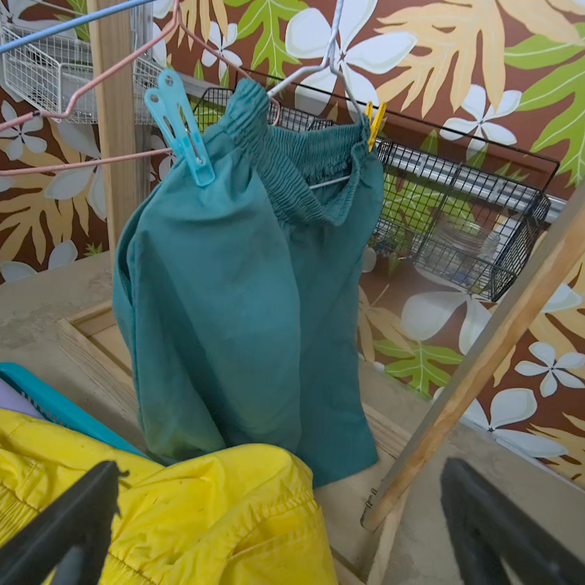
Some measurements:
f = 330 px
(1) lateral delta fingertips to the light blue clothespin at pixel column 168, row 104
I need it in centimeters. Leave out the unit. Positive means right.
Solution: -6.0
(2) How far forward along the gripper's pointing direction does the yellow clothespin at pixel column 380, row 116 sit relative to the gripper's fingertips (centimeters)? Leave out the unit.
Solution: 39.9
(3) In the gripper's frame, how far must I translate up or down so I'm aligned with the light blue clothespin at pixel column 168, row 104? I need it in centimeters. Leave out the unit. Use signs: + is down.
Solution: -9.3
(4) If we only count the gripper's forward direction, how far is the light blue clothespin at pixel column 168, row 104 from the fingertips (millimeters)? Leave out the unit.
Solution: 132
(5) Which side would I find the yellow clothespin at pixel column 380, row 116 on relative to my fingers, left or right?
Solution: right
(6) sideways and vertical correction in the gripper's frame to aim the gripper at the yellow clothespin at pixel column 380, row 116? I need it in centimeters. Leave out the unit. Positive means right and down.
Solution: 12.3, -8.7
